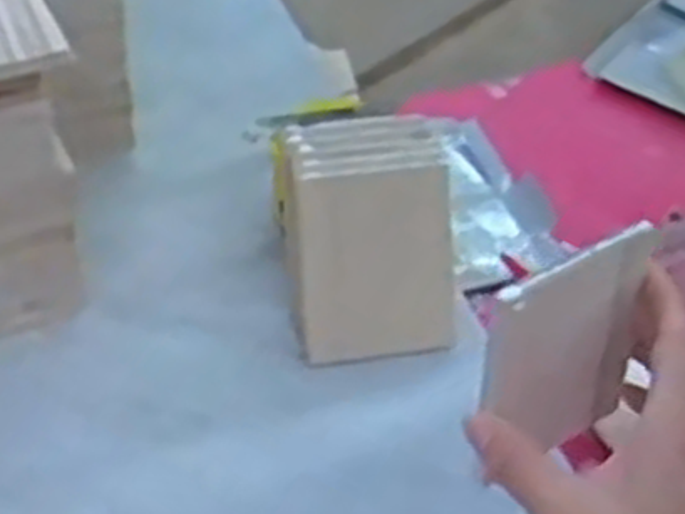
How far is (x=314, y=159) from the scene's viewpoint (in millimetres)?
704

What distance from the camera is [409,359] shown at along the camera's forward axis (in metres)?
0.72

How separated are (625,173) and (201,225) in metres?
0.31

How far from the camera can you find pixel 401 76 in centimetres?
95.8

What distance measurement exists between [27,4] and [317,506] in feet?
0.97

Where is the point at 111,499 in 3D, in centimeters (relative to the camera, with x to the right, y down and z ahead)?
(-12.0, 12.6, 65.3)

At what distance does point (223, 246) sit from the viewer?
79.2 cm

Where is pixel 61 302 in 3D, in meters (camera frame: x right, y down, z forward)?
(-0.163, 0.026, 0.724)

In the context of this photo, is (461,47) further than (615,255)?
Yes

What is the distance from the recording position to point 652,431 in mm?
506

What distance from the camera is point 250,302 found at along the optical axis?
750 millimetres

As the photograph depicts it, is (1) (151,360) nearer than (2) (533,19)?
Yes

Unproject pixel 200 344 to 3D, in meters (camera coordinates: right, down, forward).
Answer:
(-0.082, 0.050, 0.722)

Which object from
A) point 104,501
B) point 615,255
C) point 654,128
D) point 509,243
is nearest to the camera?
point 615,255

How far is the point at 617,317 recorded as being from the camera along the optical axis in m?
0.55

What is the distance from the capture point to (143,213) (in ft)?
2.64

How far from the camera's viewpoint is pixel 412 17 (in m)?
1.00

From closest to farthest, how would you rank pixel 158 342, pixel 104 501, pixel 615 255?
pixel 615 255 < pixel 104 501 < pixel 158 342

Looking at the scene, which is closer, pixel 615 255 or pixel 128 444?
pixel 615 255

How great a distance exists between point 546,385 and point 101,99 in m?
0.39

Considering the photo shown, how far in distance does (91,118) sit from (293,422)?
254 mm

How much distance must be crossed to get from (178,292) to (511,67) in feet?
1.25
